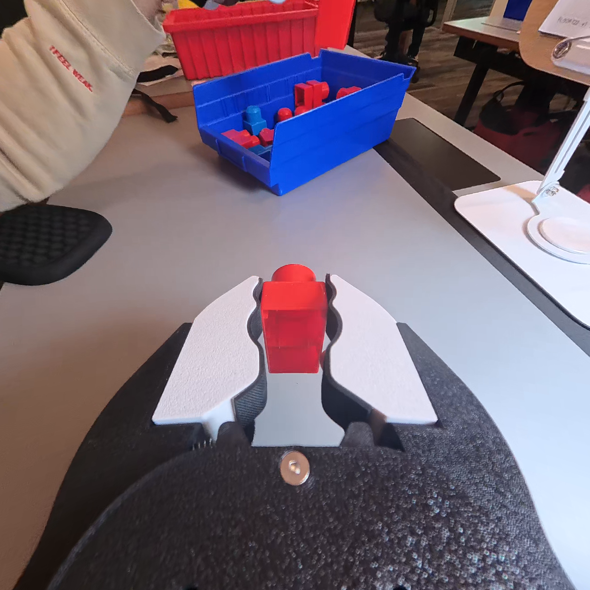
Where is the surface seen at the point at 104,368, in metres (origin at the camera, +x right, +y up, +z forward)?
(-0.179, -0.069, 0.232)

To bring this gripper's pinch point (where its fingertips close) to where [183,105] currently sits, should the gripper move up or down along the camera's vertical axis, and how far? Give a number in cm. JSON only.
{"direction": "up", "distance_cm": 46.1}

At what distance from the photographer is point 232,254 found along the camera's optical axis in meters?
0.311

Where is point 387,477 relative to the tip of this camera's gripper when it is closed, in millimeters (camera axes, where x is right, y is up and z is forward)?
(18, -44, -96)

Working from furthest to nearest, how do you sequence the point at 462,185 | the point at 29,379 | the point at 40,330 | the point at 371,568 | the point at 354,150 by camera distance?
the point at 354,150
the point at 462,185
the point at 40,330
the point at 29,379
the point at 371,568

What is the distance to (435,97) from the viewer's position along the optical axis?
256.4 cm

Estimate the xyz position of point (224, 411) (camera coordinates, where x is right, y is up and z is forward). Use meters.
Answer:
(-0.018, -0.031, 0.065)

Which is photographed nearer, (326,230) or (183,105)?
(326,230)

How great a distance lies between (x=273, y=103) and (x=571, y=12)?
0.400 meters

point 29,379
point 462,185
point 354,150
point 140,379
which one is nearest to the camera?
point 140,379

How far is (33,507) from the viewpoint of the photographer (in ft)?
0.573

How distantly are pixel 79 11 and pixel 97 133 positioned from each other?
97 mm

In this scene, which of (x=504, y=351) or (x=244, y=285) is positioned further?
(x=504, y=351)

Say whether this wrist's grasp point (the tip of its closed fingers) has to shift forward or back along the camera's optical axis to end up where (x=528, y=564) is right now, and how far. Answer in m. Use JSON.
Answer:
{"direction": "back", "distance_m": 0.103}

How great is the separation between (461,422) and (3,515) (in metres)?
0.295

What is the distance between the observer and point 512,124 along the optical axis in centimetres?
150.2

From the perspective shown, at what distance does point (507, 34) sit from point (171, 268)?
84.22 inches

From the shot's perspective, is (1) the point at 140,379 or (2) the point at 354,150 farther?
(2) the point at 354,150

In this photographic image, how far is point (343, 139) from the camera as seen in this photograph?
0.381m

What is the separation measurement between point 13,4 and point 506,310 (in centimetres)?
145.3

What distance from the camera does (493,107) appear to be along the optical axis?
1.528 metres

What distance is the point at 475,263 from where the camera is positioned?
28.5 centimetres

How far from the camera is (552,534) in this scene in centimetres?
15.5

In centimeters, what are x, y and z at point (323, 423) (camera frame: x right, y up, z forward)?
(2.2, -10.2, 19.7)

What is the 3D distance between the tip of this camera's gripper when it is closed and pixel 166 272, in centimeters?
21.9

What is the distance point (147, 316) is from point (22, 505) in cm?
15.9

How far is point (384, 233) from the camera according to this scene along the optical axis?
0.320 metres
